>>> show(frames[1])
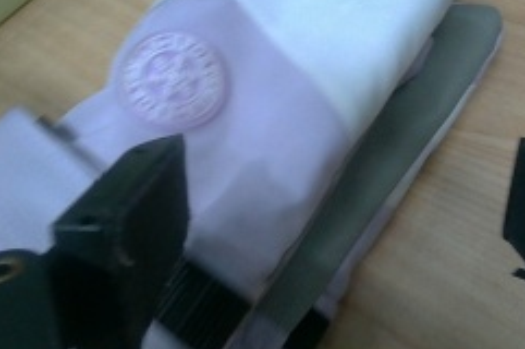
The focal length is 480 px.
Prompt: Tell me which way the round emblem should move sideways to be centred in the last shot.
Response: Right

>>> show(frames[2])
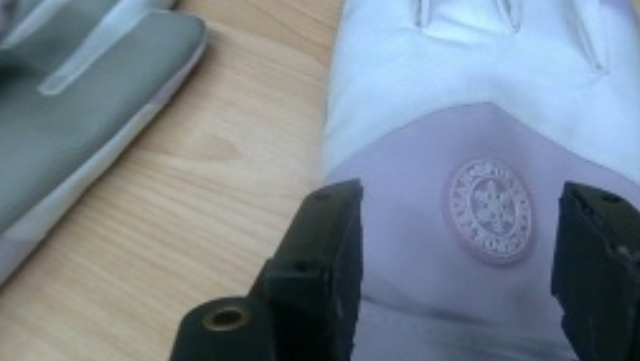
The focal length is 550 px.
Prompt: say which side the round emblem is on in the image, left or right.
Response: Right

